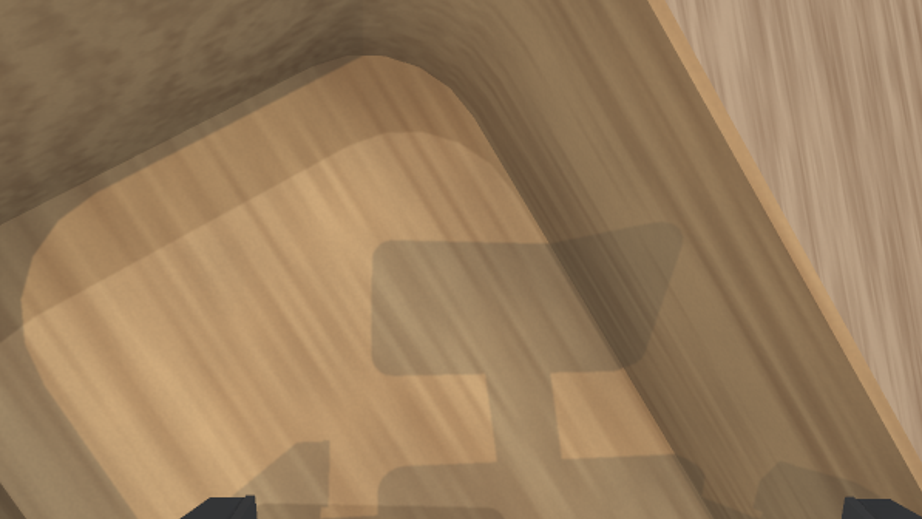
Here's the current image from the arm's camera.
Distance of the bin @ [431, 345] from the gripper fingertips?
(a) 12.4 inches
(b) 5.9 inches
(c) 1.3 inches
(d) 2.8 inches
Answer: (d)
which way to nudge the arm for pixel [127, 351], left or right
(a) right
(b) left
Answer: (b)
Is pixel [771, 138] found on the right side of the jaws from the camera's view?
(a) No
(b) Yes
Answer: (b)
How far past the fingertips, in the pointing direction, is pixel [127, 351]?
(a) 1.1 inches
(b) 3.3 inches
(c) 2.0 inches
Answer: (c)
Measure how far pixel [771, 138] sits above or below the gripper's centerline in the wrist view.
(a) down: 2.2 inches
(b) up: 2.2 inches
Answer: (b)
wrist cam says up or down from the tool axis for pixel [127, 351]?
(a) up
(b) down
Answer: (a)
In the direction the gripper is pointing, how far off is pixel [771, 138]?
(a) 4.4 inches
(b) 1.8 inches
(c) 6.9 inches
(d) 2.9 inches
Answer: (a)
